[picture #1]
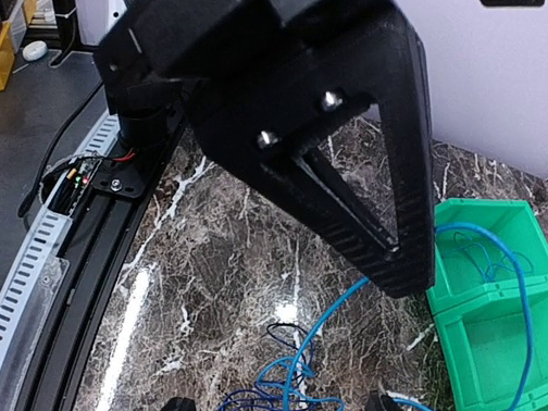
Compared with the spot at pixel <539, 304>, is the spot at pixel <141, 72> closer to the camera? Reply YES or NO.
YES
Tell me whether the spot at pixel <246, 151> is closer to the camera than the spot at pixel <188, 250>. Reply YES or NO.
YES
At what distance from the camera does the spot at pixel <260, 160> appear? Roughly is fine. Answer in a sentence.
The camera is separated from the spot at pixel <260, 160> by 10 centimetres.
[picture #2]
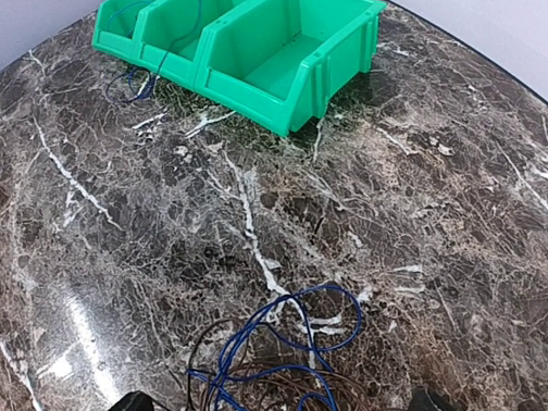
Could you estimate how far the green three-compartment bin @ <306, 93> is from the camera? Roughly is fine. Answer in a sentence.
The green three-compartment bin @ <306, 93> appears at a camera distance of 32 centimetres.
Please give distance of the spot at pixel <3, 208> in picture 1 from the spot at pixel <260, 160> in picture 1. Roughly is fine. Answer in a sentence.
The spot at pixel <3, 208> in picture 1 and the spot at pixel <260, 160> in picture 1 are 43 centimetres apart.
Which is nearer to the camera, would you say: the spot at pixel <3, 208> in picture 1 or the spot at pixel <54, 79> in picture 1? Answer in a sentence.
Weighing the spot at pixel <3, 208> in picture 1 against the spot at pixel <54, 79> in picture 1 for camera distance, the nearer is the spot at pixel <3, 208> in picture 1.
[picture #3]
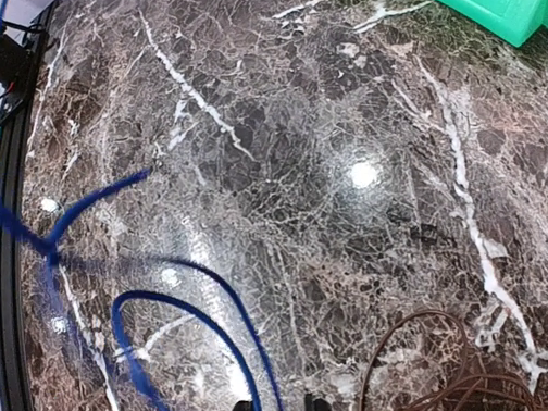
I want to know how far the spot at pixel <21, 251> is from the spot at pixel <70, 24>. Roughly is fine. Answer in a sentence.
The distance of the spot at pixel <21, 251> from the spot at pixel <70, 24> is about 36 centimetres.
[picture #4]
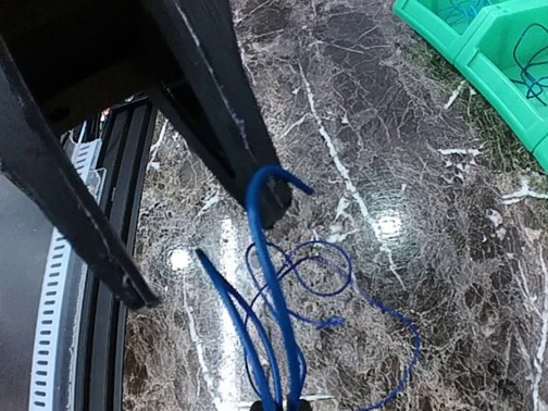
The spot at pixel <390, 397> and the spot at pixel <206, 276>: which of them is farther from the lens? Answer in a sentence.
Of the pair the spot at pixel <390, 397> and the spot at pixel <206, 276>, the one farther out is the spot at pixel <206, 276>.
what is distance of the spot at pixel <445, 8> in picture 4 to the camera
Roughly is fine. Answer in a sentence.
Seen from the camera, the spot at pixel <445, 8> in picture 4 lies at a depth of 38 centimetres.
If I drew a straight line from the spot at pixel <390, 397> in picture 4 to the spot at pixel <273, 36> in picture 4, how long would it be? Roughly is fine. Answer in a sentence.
The segment joining the spot at pixel <390, 397> in picture 4 and the spot at pixel <273, 36> in picture 4 has a length of 43 centimetres.
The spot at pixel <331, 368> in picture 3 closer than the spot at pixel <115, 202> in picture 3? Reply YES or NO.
YES
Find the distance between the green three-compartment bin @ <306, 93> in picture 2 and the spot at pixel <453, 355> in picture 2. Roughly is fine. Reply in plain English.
Straight-line distance, the green three-compartment bin @ <306, 93> in picture 2 to the spot at pixel <453, 355> in picture 2: 24 centimetres.
